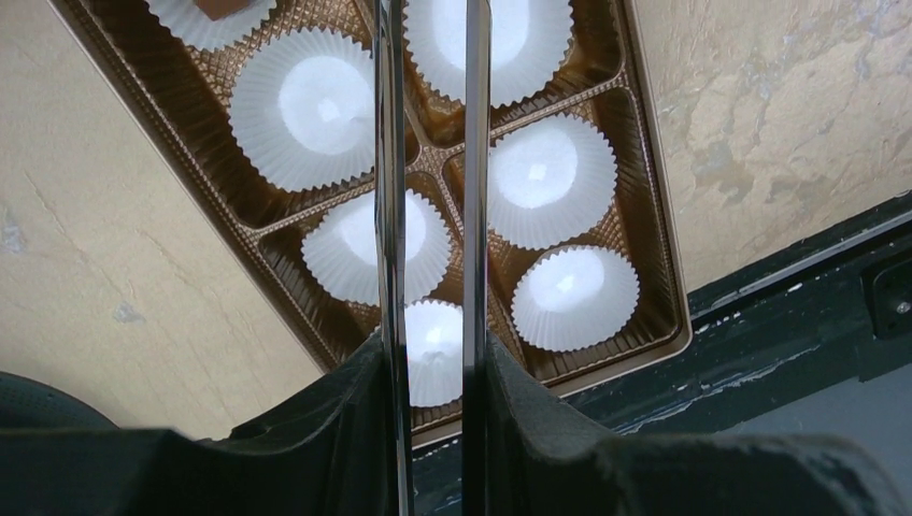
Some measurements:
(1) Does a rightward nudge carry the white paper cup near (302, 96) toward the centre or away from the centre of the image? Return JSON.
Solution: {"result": "toward the centre"}
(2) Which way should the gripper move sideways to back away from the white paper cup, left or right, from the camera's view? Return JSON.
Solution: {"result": "right"}
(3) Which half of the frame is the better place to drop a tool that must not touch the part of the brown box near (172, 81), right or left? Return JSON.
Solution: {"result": "right"}
